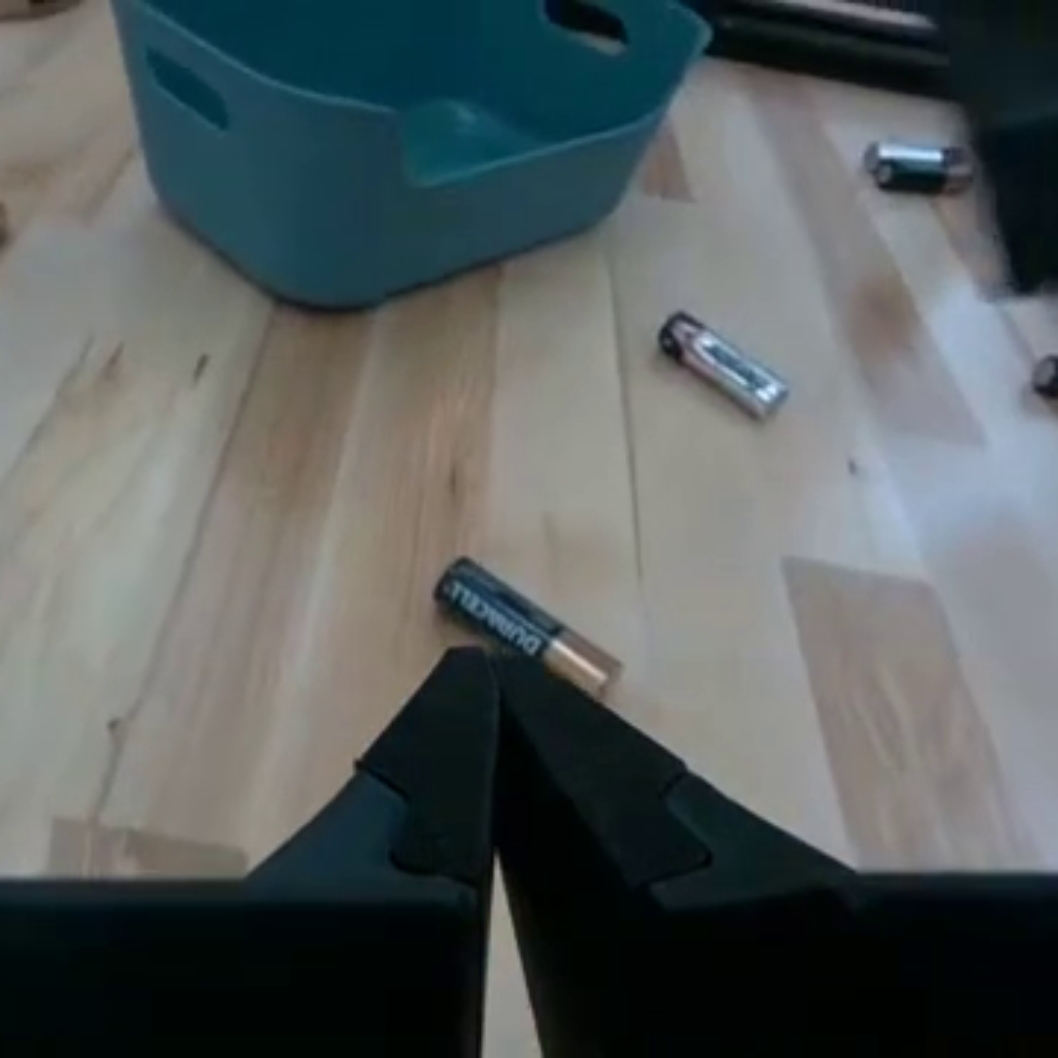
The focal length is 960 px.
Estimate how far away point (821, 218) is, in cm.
43.8
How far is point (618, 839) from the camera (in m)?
0.064
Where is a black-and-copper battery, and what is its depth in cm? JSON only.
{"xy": [486, 603], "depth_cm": 23.3}
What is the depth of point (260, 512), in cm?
25.7
